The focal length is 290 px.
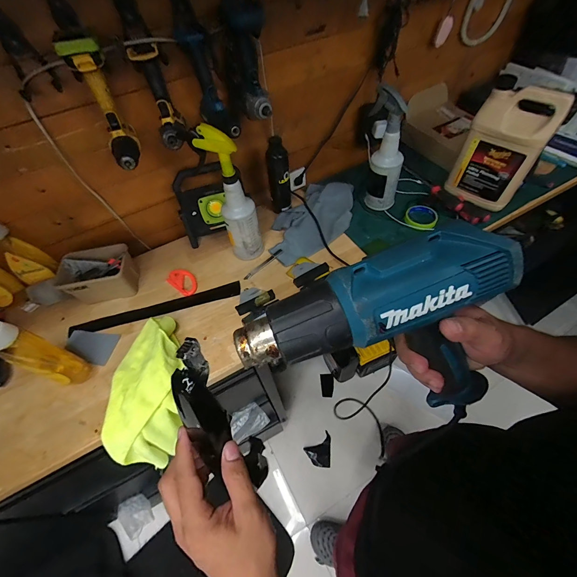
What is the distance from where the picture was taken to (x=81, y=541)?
102.4 cm

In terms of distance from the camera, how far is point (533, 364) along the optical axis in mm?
312

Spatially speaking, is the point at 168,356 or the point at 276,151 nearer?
the point at 168,356

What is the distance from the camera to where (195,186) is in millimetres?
739

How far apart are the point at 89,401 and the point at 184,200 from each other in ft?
1.685

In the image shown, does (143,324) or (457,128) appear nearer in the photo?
(143,324)

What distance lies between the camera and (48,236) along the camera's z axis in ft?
2.359

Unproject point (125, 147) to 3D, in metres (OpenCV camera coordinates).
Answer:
(-0.321, -0.277, 0.566)

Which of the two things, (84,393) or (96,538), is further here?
(96,538)

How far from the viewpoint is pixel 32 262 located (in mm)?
686

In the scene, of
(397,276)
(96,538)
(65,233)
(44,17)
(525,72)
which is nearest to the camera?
(397,276)

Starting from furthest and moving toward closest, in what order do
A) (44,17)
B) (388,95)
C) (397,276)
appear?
1. (388,95)
2. (44,17)
3. (397,276)

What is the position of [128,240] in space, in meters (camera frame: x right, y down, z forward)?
(-0.459, -0.139, 0.824)

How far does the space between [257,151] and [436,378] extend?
779 mm

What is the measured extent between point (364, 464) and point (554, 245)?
1.127 metres

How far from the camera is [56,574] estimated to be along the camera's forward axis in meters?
0.987

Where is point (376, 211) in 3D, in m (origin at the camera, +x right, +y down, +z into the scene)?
(0.260, -0.225, 0.843)

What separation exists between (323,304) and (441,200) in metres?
0.745

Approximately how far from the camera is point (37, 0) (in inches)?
18.62

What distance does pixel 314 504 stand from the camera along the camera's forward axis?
1138 mm

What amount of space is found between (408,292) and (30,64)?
74.5cm

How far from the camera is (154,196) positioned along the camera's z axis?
76.7cm

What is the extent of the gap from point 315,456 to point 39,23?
4.805 ft
